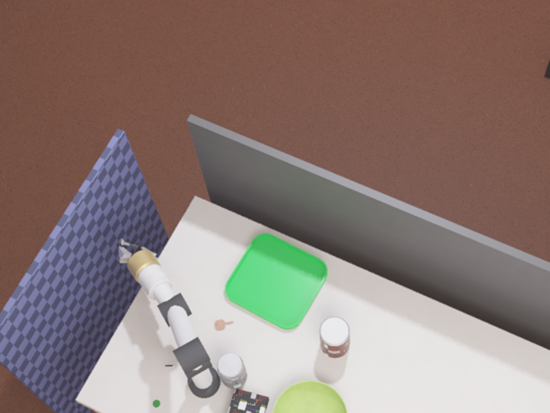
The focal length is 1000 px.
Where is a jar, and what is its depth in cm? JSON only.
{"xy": [232, 370], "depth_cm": 238.1}
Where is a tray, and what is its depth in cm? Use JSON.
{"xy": [276, 280], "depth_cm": 258.0}
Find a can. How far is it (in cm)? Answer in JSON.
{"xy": [334, 336], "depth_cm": 239.4}
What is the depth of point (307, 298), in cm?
255.4
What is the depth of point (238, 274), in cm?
259.5
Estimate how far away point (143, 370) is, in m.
2.505
